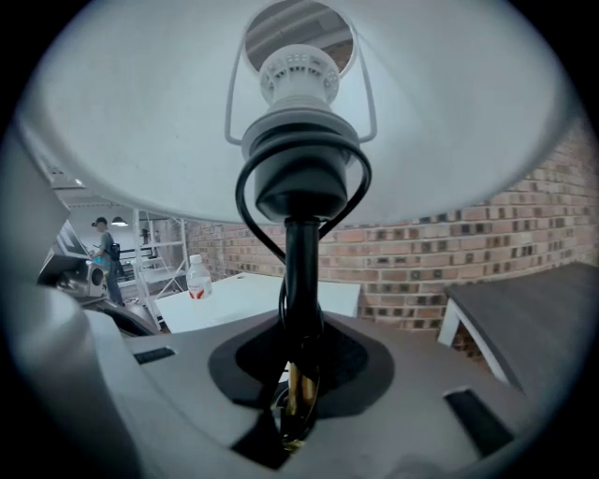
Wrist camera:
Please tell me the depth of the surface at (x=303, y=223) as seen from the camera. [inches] Roughly 3.0 in.
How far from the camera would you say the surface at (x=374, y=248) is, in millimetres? 572 mm, roughly.
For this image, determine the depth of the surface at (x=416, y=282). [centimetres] Roughly 49.1 cm.
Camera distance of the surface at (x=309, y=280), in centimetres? 7.9 cm from the camera.
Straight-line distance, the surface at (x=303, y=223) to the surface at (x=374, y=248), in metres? 0.590 m or so.
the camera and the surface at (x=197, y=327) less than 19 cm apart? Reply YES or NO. NO
